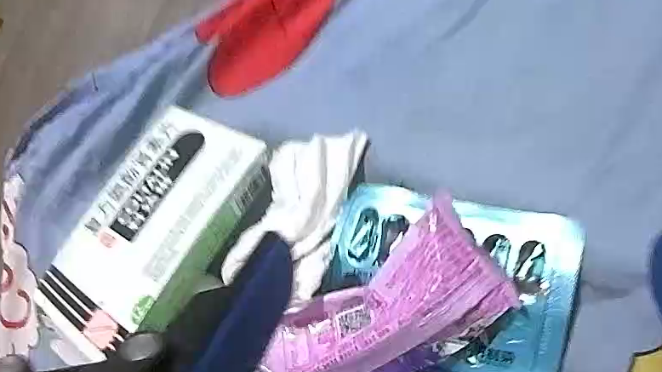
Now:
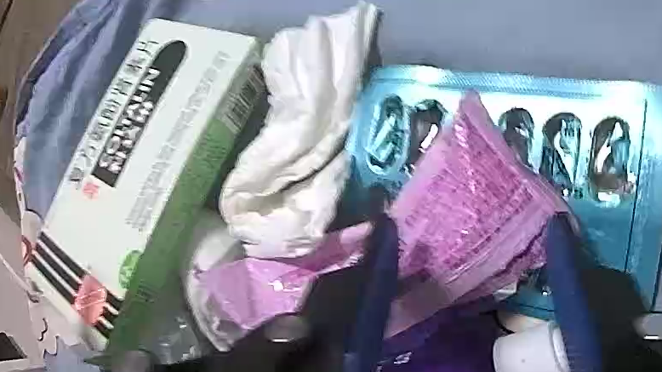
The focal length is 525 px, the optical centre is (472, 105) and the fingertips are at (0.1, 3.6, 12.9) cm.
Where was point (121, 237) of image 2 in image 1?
[136, 284]
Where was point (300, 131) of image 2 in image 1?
[296, 223]
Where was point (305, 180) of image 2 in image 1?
[296, 260]
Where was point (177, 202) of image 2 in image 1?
[188, 263]
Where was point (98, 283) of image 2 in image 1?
[110, 317]
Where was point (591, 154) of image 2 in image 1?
[517, 265]
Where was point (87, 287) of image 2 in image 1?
[98, 319]
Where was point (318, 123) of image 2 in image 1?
[311, 219]
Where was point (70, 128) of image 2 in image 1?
[74, 179]
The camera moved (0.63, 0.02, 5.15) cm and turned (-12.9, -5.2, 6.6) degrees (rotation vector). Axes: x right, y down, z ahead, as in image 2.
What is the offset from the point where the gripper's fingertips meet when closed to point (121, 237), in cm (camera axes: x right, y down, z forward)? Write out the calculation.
In image 1: (136, 284)
Lens distortion: noticeable, but triangulation still works here
Without the rotation = (136, 284) rotated by (12.9, 5.2, -6.6) degrees = (229, 185)
Parallax in x = 229 - 121 = 108 px
Pixels from centre = 229 - 472 = -243 px
Depth = (focal length * move right - pixels from centre * move ahead) / parallax = (525 * 0.63 - (-243) * 5.15) / 108 = (330.75 - (-1251.45)) / 108 = 1582.2 / 108 = 14.7 cm
Right of the camera ~ -12.1 cm
Down from the camera ~ 4.6 cm
From the fingertips = (right, down, depth) - fingertips = (-12.1, 4.6, 14.7) - (0.1, 3.6, 12.9) = (-12.2, 1.0, 1.8) cm
Would closing now pinch that exact spot? no
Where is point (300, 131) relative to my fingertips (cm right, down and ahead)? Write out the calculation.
In image 1: (296, 223)
Lens distortion: too large to triangulate
Depth by eye ~ 16.6 cm
Right of the camera ~ -5.7 cm
Down from the camera ~ 0.9 cm
From the fingertips = (right, down, depth) - fingertips = (-5.7, 0.9, 16.6) - (0.1, 3.6, 12.9) = (-5.8, -2.7, 3.7) cm
Would closing now pinch that exact spot? no
